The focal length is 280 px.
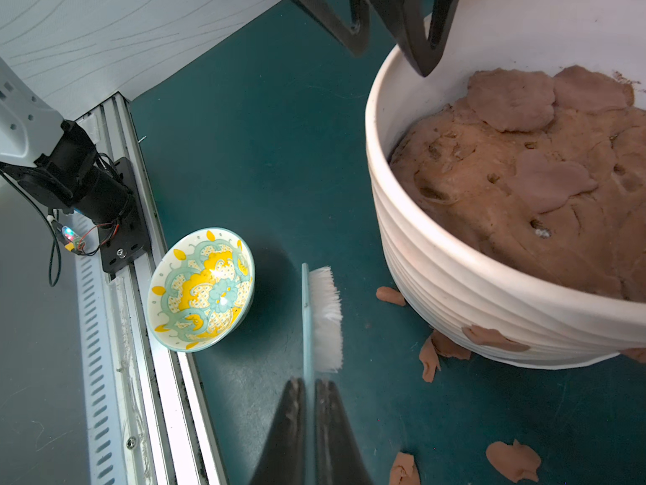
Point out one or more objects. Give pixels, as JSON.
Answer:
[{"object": "brush", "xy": [321, 319]}]

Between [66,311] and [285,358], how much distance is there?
1.074ft

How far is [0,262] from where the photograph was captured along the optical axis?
1.411 ft

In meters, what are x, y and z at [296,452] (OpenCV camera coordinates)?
(-0.006, 0.045, 0.065)

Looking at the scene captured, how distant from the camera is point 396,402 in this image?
25.6 cm

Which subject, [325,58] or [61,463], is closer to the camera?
[61,463]

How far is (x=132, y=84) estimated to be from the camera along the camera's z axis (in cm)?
56.4

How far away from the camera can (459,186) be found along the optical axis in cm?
19.8

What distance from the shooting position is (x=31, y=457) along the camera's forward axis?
289mm

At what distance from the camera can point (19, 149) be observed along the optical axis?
9.91 inches

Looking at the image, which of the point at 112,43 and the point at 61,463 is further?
the point at 112,43

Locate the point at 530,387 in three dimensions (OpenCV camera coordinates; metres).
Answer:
(0.167, 0.109, 0.245)

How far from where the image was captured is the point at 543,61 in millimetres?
216

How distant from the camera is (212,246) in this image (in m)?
0.312

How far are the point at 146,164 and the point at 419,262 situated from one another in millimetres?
492

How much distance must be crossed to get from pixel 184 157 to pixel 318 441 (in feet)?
1.575

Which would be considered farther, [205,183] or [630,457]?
[205,183]

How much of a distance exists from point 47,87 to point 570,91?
0.789 metres
